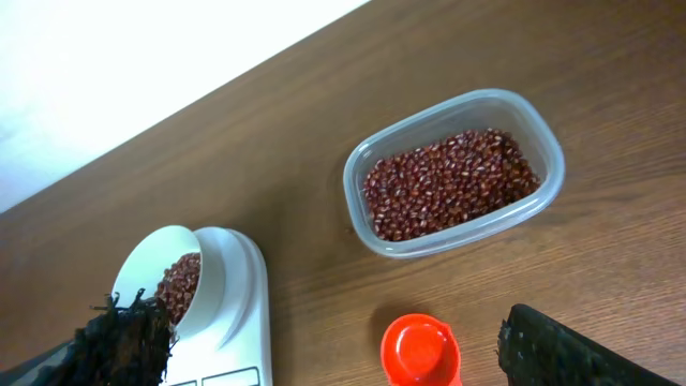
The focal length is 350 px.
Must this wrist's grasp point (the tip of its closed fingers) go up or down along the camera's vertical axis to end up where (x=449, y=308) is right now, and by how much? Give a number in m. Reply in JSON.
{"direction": "down", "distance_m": 0.064}

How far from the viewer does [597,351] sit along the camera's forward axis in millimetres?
66

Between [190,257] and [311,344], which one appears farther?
[190,257]

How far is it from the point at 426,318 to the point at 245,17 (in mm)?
485

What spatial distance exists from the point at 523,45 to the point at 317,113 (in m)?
0.26

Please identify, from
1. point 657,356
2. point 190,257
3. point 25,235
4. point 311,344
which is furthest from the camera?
point 25,235

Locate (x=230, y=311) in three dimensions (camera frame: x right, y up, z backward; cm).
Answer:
(-10.7, -11.7, -34.1)

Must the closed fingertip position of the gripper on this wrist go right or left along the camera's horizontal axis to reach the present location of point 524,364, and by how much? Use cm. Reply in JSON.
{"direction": "right", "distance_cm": 4.6}

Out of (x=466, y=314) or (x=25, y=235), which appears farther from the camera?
(x=25, y=235)

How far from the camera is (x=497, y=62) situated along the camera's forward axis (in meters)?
0.39

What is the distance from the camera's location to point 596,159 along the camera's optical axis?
0.974 feet

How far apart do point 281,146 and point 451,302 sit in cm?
29.5

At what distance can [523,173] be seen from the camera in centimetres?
28.0

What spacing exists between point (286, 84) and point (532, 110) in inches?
14.44

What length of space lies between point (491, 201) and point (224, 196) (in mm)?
341

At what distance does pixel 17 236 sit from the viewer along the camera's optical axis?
682mm

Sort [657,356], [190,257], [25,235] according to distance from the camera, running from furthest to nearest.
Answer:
[25,235], [190,257], [657,356]

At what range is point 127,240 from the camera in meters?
0.53

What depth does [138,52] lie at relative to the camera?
0.53 metres

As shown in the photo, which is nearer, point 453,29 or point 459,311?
point 459,311

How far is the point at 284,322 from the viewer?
1.159 feet

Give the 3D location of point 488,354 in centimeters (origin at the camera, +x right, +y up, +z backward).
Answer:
(11.5, -12.6, -26.8)

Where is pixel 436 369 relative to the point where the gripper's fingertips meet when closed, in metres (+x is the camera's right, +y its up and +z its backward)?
(0.076, -0.104, -0.176)

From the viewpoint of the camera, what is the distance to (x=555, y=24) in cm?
37.6

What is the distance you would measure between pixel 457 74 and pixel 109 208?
581mm

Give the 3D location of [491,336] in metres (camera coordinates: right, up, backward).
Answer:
(0.119, -0.113, -0.272)

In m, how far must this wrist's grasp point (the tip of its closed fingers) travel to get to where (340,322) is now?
0.25
